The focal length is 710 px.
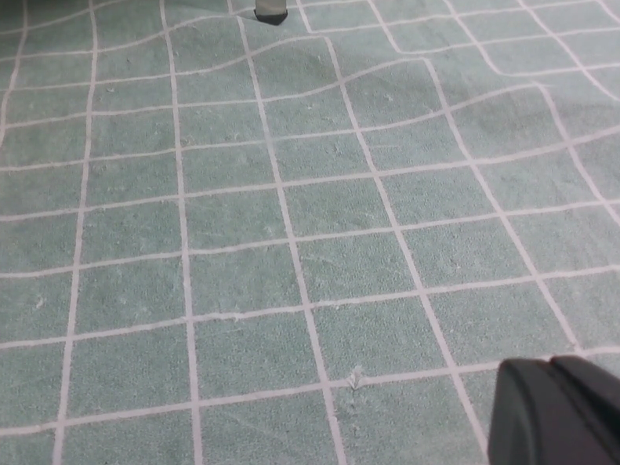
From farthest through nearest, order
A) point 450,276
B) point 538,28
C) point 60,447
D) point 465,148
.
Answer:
point 538,28
point 465,148
point 450,276
point 60,447

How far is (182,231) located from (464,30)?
0.24m

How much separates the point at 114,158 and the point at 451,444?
22.4 cm

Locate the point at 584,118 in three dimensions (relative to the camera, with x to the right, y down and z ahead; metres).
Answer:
(0.144, -0.060, 0.391)

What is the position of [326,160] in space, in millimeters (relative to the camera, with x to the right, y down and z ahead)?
(8, -37, 369)

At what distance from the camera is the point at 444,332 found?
0.944 ft

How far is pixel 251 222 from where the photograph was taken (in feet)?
1.10

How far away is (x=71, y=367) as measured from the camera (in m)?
0.27

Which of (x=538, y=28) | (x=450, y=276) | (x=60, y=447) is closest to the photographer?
(x=60, y=447)

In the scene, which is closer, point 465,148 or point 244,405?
point 244,405

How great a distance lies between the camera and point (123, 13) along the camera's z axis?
0.49m

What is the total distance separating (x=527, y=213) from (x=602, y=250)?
3.5 cm

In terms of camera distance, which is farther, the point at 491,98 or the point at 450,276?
the point at 491,98

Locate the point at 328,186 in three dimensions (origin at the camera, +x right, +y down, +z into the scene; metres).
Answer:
(0.009, -0.023, 0.354)

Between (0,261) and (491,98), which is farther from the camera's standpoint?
(491,98)

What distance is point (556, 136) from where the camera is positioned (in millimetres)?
380

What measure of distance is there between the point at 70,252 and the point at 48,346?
0.05 m

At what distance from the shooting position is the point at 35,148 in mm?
376

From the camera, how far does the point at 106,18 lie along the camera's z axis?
48.2 centimetres

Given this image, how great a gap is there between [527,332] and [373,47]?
229 mm

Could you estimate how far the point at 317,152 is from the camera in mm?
374

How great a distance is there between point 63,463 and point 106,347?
0.167ft

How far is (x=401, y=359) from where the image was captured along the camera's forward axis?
278 millimetres
